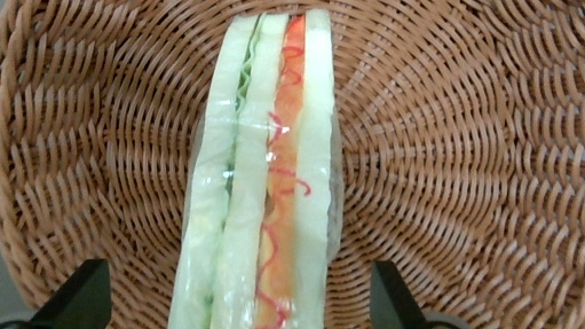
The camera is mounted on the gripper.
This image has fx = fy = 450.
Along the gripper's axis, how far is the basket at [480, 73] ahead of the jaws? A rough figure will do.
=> Projected onto the approach axis, the distance from the fingertips to the basket at [480, 73] comes to 7 cm.
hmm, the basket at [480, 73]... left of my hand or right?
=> With respect to the fingers, the basket at [480, 73] is located on the right.
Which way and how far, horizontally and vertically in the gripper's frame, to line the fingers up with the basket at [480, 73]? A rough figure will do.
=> To line the gripper up with the basket at [480, 73] in its own frame, it should move 11 cm right and 7 cm up.
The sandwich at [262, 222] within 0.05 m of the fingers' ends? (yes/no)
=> yes
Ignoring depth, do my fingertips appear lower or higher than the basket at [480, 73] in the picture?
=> The fingertips are lower in the picture.
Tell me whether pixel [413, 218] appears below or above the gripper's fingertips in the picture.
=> Pixel [413, 218] appears above the gripper's fingertips in the picture.
